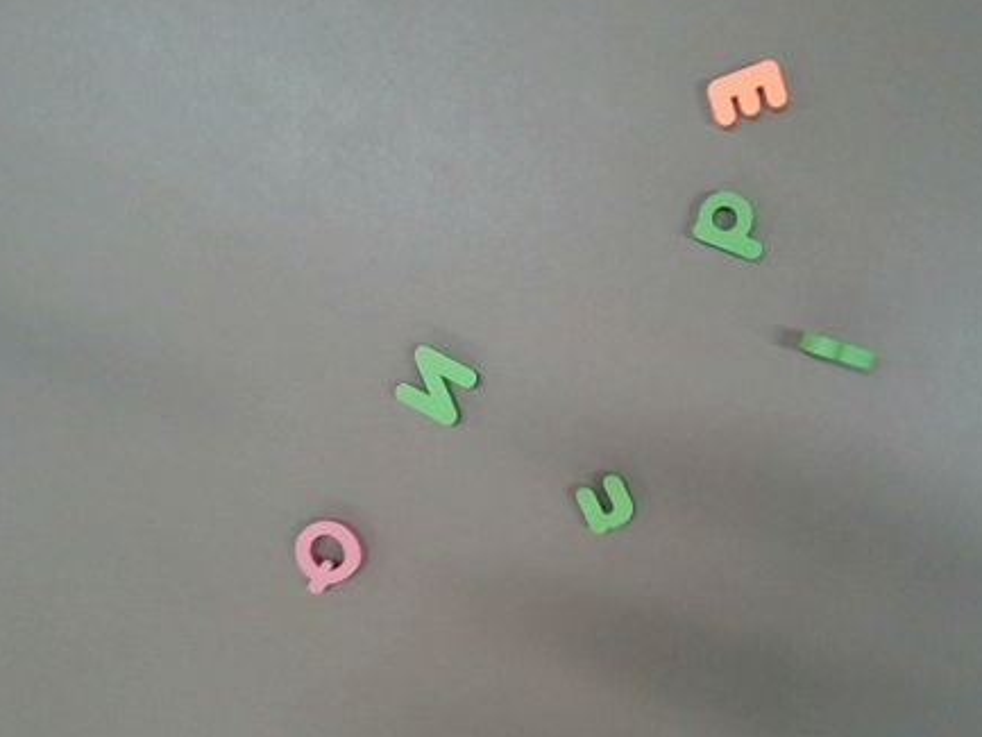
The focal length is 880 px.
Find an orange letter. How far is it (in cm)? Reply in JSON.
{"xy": [738, 89], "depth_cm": 38.7}
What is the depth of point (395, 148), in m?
0.406
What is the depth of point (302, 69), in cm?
40.1
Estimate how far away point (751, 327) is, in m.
0.414
